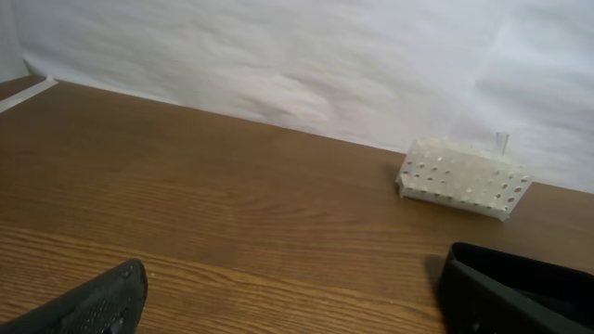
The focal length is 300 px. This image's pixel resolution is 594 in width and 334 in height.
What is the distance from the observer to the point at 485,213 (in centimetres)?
48.6

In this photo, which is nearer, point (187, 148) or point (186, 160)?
point (186, 160)

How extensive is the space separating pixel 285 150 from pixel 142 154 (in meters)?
0.236

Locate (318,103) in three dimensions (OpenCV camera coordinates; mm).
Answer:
(57, -130, 610)

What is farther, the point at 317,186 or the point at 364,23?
the point at 364,23

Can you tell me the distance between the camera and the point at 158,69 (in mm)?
603

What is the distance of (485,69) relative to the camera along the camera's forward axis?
553 millimetres

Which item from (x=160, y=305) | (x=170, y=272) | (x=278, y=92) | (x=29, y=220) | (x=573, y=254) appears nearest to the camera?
(x=160, y=305)

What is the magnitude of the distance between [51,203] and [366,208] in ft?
1.299

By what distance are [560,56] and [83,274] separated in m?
0.777

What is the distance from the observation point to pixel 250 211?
15.34 inches

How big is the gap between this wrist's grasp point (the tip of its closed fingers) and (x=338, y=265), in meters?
0.257

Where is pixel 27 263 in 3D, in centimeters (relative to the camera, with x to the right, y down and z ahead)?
(-23.8, 8.6, 26.9)

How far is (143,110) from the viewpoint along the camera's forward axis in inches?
22.90

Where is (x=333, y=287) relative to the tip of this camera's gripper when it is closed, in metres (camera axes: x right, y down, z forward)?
(0.044, 0.088, 0.215)

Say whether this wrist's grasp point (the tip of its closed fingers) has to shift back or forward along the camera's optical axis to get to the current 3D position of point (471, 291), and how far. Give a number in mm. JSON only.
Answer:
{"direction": "back", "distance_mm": 20}

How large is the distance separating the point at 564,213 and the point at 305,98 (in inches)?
20.71

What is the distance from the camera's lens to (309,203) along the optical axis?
0.429 meters

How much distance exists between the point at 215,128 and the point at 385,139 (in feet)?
1.143

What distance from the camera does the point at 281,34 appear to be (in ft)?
1.808

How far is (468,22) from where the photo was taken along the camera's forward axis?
52.2cm

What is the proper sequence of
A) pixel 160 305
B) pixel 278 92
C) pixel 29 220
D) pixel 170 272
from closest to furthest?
pixel 160 305 → pixel 170 272 → pixel 29 220 → pixel 278 92

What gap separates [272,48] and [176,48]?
0.613 feet

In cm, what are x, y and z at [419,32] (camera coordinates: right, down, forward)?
(23.1, -24.2, 53.3)

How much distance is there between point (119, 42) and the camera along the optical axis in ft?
1.914

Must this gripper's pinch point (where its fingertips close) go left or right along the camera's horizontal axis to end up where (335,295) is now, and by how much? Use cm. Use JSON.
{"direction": "right", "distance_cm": 4.5}

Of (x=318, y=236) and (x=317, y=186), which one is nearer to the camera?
(x=318, y=236)
